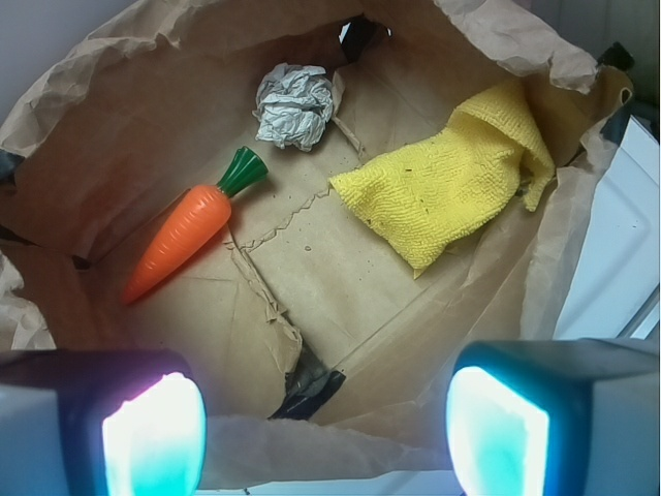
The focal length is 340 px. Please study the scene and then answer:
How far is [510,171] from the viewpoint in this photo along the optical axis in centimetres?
16.7

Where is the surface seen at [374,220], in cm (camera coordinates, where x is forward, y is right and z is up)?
(19.2, 3.4, 1.8)

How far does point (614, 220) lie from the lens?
0.643ft

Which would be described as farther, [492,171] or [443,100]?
[443,100]

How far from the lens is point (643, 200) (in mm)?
196

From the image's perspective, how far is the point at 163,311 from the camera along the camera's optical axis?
8.68 inches

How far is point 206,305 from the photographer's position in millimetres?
218

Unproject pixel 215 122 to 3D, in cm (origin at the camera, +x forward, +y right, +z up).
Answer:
(22.9, -6.7, 8.9)

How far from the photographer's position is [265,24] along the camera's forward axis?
0.184 meters

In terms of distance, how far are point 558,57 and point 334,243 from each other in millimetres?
145

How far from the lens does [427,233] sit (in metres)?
0.174

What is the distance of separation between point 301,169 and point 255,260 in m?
0.070

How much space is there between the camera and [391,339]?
0.195m

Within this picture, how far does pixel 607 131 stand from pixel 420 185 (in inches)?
3.56

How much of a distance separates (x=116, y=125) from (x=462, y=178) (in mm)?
195

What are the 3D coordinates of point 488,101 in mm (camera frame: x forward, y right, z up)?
(152, 80, 69)

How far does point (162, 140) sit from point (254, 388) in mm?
164

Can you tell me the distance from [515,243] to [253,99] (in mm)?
188

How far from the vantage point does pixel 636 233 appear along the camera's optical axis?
7.52 inches

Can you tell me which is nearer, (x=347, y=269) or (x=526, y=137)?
(x=526, y=137)

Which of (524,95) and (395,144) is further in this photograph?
(395,144)
